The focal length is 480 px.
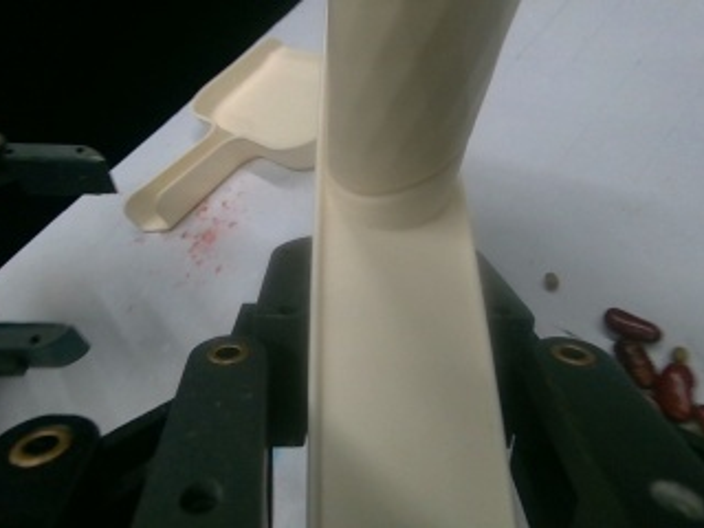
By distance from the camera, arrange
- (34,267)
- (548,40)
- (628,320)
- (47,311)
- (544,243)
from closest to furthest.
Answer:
(628,320) → (544,243) → (548,40) → (47,311) → (34,267)

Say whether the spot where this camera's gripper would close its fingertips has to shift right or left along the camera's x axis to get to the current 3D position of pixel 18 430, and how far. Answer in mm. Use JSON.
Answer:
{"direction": "left", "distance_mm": 47}

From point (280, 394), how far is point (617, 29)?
0.829 feet

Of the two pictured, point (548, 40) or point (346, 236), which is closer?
point (346, 236)

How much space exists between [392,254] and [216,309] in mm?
162

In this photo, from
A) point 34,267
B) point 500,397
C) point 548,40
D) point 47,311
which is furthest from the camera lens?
point 34,267

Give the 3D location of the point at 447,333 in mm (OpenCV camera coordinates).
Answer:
(15, 11, 78)

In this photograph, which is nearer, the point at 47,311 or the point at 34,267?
the point at 47,311

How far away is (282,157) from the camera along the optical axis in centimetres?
26.8

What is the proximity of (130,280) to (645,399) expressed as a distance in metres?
0.273

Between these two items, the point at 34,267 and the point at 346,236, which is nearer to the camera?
the point at 346,236

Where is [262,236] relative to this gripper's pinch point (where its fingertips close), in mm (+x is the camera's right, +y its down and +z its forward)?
(-52, -21, 138)

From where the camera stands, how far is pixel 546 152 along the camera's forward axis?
0.205 m

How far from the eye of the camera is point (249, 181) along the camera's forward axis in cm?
29.0

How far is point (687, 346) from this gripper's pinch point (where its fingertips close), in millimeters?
95

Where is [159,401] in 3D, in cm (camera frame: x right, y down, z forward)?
(-8.5, 6.1, 20.8)

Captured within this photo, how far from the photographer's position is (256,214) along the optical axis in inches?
10.47

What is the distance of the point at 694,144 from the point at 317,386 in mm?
178

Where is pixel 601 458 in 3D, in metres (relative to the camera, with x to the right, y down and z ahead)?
(0.028, 0.022, 0.054)

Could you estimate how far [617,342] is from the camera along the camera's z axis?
0.146m

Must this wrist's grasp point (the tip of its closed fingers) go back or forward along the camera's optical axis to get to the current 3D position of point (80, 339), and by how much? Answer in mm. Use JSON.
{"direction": "forward", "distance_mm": 54}

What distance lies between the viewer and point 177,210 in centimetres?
29.0

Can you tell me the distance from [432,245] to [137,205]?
0.838ft

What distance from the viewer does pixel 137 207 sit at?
293mm

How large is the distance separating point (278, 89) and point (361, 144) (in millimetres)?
297

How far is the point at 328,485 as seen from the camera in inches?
2.55

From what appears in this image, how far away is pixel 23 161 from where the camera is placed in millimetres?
191
